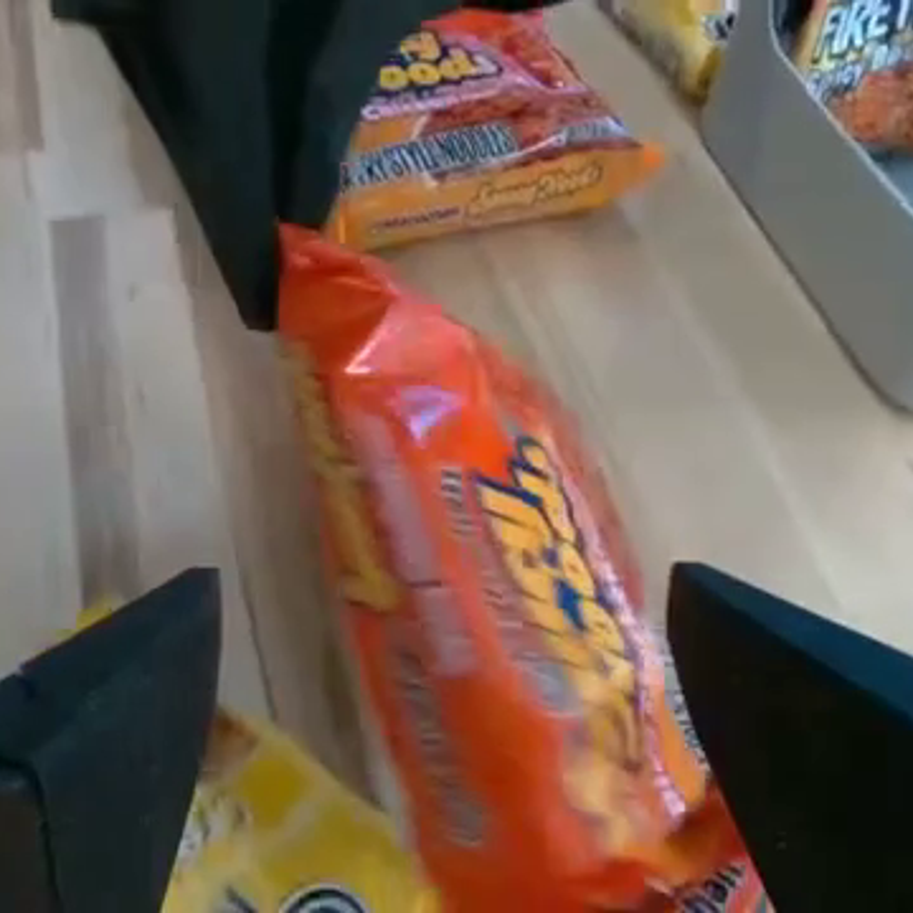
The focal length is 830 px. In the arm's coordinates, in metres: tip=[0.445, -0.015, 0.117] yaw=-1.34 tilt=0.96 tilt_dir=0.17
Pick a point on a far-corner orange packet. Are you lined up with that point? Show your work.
Far-corner orange packet: at (493, 143)
Where the gripper would land, going straight down: (376, 800)
Error right in the picture: about 0.038 m
Error up in the picture: about 0.214 m
Picture right, in the arm's axes = (cos(yaw), sin(yaw)) = (cos(-1.34), sin(-1.34)) = (0.229, -0.973)
Picture up, in the arm's axes = (-sin(yaw), cos(yaw)) = (0.973, 0.229)
Move = error right * picture right + error up * picture up = 0.038 * (0.229, -0.973) + 0.214 * (0.973, 0.229) = (0.217, 0.012) m
Target = tip + move = (0.445, -0.015) + (0.217, 0.012) = (0.662, -0.003) m
Length of the move = sqrt(0.217^2 + 0.012^2) = 0.217 m
Lined up (within 0.02 m)? 0.217 >= 0.02, so no
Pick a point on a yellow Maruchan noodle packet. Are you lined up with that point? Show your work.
Yellow Maruchan noodle packet: at (290, 848)
Where the gripper would land, going straight down: (376, 800)
Error right in the picture: about -0.021 m
Error up in the picture: about -0.016 m
Picture right, in the arm's axes = (cos(yaw), sin(yaw)) = (cos(-1.34), sin(-1.34)) = (0.229, -0.973)
Picture up, in the arm's axes = (-sin(yaw), cos(yaw)) = (0.973, 0.229)
Move = error right * picture right + error up * picture up = -0.021 * (0.229, -0.973) + (-0.016) * (0.973, 0.229) = (-0.020, 0.017) m
Target = tip + move = (0.445, -0.015) + (-0.020, 0.017) = (0.425, 0.002) m
Length of the move = sqrt((-0.020)^2 + 0.017^2) = 0.026 m
Lined up (within 0.02 m)? 0.026 >= 0.02, so no
